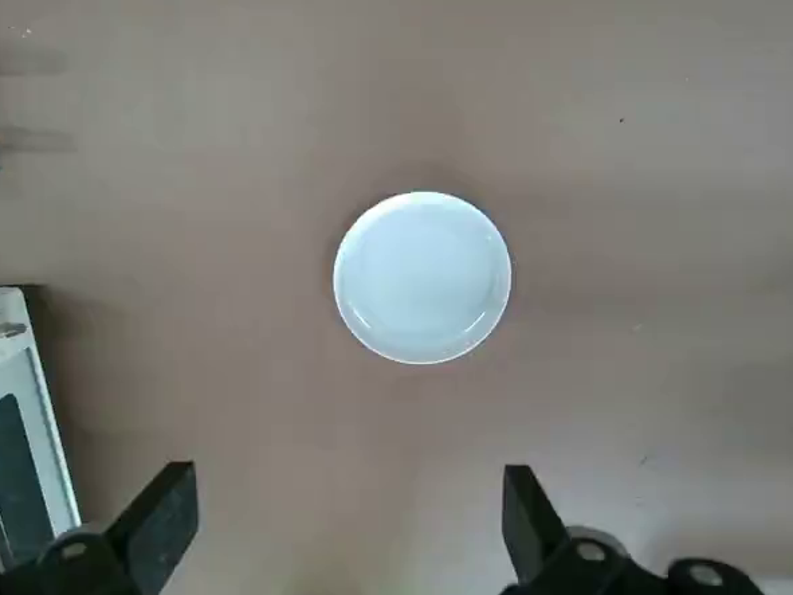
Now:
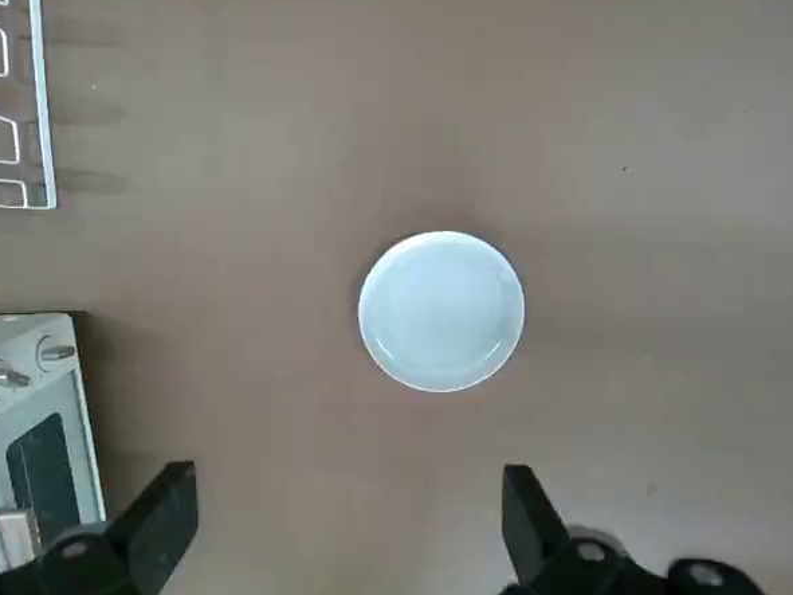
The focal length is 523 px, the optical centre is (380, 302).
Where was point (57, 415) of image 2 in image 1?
[11, 397]
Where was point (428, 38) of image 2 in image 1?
out of view
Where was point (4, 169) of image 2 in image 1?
out of view
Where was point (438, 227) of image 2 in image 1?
[418, 187]
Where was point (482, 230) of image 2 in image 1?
[465, 189]
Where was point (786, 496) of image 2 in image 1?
[780, 463]
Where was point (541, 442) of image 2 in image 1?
[529, 414]
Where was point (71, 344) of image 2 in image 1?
[23, 321]
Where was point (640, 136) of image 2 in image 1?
[639, 83]
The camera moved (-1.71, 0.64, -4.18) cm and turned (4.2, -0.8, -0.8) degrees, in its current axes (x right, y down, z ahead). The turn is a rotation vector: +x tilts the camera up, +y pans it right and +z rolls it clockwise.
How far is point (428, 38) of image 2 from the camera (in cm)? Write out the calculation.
In image 1: out of view, so can't triangulate
Depth by eye ≈ 54.5 cm
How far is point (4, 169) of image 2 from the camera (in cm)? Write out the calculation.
In image 1: out of view, so can't triangulate
Depth by eye ≈ 57.3 cm
